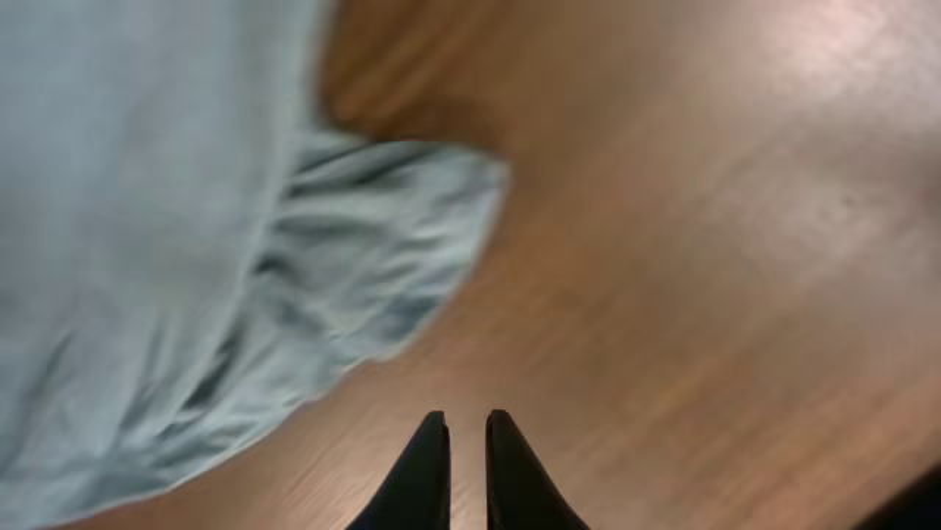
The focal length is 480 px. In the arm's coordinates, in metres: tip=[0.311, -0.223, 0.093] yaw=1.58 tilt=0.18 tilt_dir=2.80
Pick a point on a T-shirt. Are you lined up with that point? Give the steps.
T-shirt: at (240, 245)
Spot straight below the gripper: (453, 278)
Error right in the picture ≈ -0.081 m
Error up in the picture ≈ 0.016 m
Picture right, in the arm's axes = (cos(yaw), sin(yaw)) = (cos(1.58), sin(1.58)) = (-0.009, 1.000)
Picture up, in the arm's axes = (-sin(yaw), cos(yaw)) = (-1.000, -0.009)
Move = error right × picture right + error up × picture up = -0.081 × (-0.009, 1.000) + 0.016 × (-1.000, -0.009) = (-0.015, -0.081) m
Target = tip + move = (0.311, -0.223) + (-0.015, -0.081) = (0.296, -0.304) m
Distance to move = √((-0.015)² + (-0.081)²) = 0.082 m
Lined up (within 0.02 m)? 0.082 ≥ 0.02, so no
